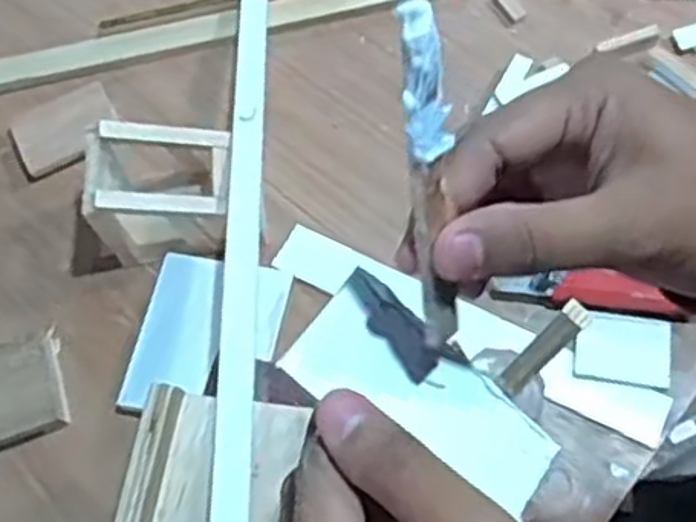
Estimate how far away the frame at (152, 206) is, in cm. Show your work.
Endpoints: (81, 193), (226, 192)
Real span ≈ 12.0 cm
Span in the image = √((226 - 81)² + (193 - 192)²) = 145 px
Focal length ≈ 920 px
Depth = focal length × real span / span in the image = 920 × 12.0 / 145 = 76.1 cm
